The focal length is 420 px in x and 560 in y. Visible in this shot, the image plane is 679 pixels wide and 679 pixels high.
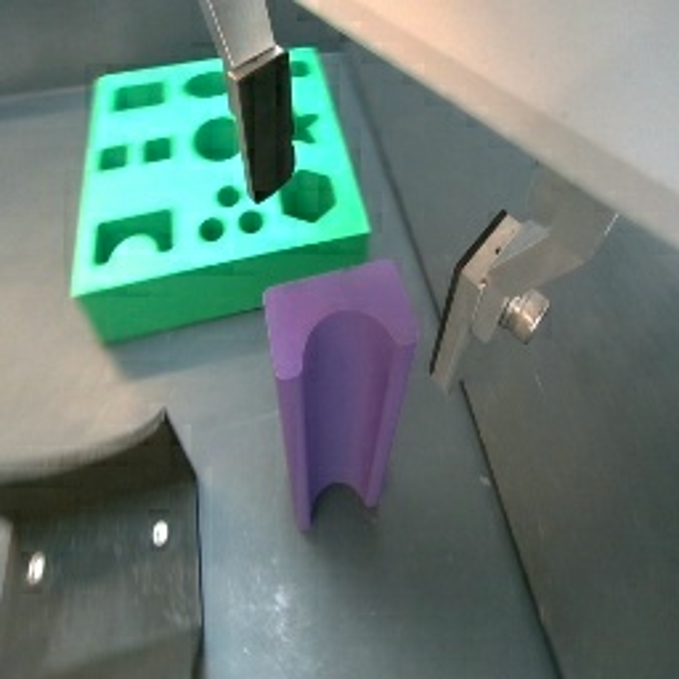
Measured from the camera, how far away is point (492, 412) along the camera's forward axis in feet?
0.987

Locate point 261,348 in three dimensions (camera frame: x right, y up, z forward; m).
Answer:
(-0.058, -0.006, 0.344)

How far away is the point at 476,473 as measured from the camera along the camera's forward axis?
11.84 inches

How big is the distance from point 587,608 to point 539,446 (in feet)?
0.240

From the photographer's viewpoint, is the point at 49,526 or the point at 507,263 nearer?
the point at 507,263

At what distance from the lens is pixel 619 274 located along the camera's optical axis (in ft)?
0.842

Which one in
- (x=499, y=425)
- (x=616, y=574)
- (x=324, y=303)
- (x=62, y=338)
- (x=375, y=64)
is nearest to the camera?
(x=324, y=303)

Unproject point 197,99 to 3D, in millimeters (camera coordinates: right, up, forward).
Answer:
(-134, 181, 413)

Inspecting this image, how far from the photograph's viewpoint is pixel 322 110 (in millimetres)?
407

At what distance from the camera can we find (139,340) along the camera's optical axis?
0.345 metres

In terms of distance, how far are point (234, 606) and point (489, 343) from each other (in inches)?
8.89

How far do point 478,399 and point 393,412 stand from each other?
13.6 centimetres

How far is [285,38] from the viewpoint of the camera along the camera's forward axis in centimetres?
52.9

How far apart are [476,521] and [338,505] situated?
9.6 cm

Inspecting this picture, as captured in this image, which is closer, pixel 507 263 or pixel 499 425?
pixel 507 263

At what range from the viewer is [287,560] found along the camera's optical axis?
272 mm

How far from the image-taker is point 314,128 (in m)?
0.395

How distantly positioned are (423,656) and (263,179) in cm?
22.7

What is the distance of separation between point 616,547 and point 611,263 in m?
0.129

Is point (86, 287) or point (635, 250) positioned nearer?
point (635, 250)

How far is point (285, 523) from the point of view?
28.2 centimetres

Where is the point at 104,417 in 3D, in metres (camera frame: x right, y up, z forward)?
(-0.173, -0.045, 0.314)

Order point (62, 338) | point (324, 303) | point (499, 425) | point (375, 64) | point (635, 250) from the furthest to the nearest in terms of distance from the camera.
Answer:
point (375, 64), point (62, 338), point (499, 425), point (635, 250), point (324, 303)
